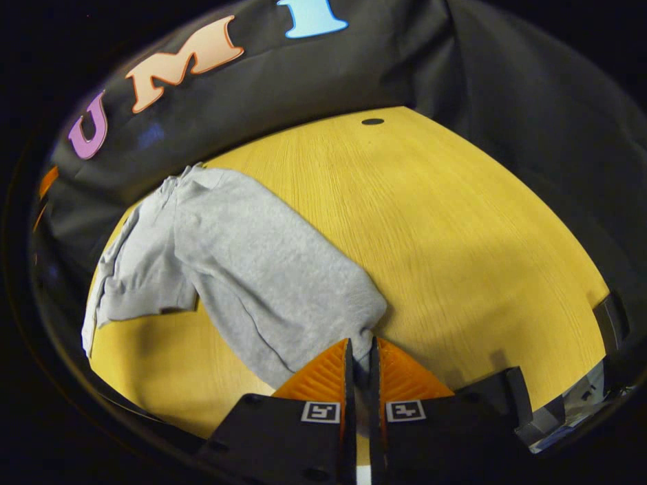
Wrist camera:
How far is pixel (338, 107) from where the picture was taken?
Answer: 54 centimetres
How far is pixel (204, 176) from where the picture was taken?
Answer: 44 centimetres
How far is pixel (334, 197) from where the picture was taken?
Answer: 30 centimetres
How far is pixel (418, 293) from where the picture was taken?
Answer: 18 centimetres
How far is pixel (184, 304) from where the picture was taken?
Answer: 24 centimetres
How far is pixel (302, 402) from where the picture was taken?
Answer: 6 centimetres
